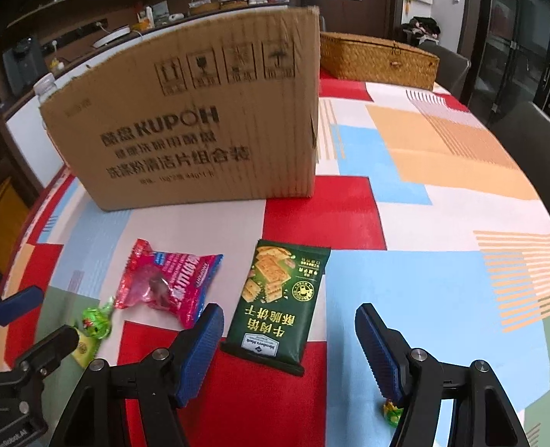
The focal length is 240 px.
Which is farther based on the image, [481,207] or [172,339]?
[481,207]

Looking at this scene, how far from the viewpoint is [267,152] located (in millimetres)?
162

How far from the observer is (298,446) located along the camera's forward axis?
3.53 inches

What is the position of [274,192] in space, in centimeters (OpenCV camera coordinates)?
(0.0, -2.6, 19.7)

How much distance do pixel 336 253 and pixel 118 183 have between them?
0.663 feet

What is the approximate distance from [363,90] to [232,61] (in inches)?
13.82

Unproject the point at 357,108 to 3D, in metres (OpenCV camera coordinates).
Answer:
(0.122, -0.178, 0.316)

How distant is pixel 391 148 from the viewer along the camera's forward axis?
0.247 metres

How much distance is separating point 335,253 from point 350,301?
0.123ft

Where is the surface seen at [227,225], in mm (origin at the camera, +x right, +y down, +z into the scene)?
(-39, 1, 193)

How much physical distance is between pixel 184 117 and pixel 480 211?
28.1 centimetres

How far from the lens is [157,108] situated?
130 millimetres

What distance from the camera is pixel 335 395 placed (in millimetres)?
108

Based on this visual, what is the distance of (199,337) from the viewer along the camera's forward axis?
0.283 feet

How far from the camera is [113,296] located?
5.91 inches

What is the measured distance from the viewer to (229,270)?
0.167m

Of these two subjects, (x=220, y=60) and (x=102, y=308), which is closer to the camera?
(x=220, y=60)

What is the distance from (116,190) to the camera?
19.3 cm

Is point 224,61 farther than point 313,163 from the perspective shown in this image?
No

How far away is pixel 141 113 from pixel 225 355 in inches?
6.61

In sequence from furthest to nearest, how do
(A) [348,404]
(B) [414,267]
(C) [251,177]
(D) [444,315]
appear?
(C) [251,177], (B) [414,267], (D) [444,315], (A) [348,404]

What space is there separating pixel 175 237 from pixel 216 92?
122mm

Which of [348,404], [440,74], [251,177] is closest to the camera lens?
[348,404]
